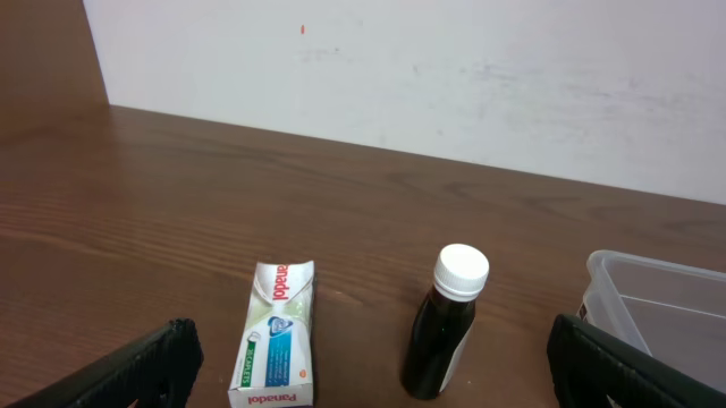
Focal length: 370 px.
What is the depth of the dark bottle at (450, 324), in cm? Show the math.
Actual size: about 3.2 cm
Endpoints: (418, 313), (468, 331)
Size in the image = sqrt((468 - 418)^2 + (331 - 313)^2) = 53 px
Depth = focal length * actual size / size in the image = 370 * 3.2 / 53 = 22.3 cm
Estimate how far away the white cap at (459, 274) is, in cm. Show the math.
Actual size: about 3.5 cm
Endpoints: (451, 300), (469, 246)
Size in the image = sqrt((469 - 451)^2 + (300 - 246)^2) = 57 px
Depth = focal length * actual size / size in the image = 370 * 3.5 / 57 = 22.7 cm
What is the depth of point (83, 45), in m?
0.62
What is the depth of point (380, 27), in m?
0.55
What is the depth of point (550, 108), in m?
0.56
